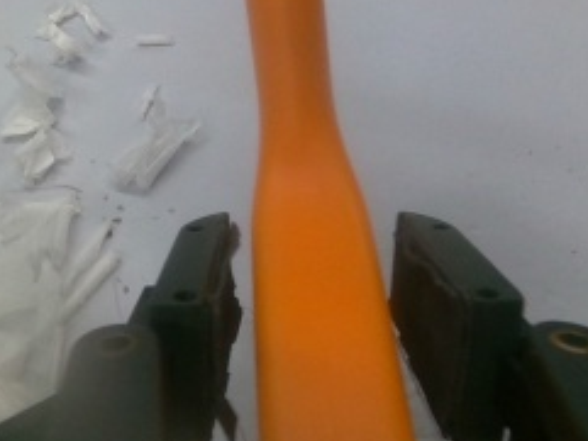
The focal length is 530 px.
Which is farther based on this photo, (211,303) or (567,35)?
(567,35)

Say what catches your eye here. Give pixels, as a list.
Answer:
- grey-bristled hand brush (306, 235)

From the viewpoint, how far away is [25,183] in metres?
0.186

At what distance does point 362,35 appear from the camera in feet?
0.710

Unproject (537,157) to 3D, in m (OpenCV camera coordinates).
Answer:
(0.081, -0.021, 0.181)

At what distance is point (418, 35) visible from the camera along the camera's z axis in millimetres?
215

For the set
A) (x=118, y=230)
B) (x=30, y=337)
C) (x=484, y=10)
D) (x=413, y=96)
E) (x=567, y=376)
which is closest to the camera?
(x=567, y=376)

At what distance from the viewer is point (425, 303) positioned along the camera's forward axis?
0.272 feet

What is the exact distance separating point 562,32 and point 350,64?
8.4 cm

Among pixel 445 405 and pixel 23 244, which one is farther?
pixel 23 244

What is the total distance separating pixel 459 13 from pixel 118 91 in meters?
0.142

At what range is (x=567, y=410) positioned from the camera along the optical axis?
56mm

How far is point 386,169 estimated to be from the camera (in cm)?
18.1

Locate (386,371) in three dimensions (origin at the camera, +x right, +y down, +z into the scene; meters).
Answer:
(0.013, 0.022, 0.077)

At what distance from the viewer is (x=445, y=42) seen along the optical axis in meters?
0.212

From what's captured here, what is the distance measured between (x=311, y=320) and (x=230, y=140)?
0.124 meters

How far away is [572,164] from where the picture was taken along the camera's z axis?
0.179 meters

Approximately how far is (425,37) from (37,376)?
0.604 ft
